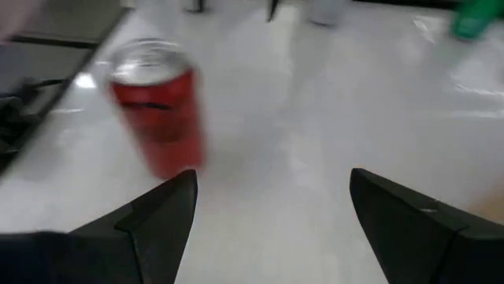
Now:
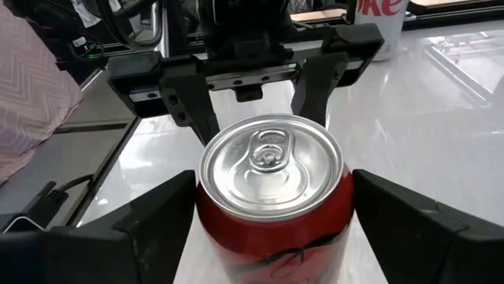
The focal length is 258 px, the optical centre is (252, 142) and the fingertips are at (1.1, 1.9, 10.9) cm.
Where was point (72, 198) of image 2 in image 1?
[46, 94]
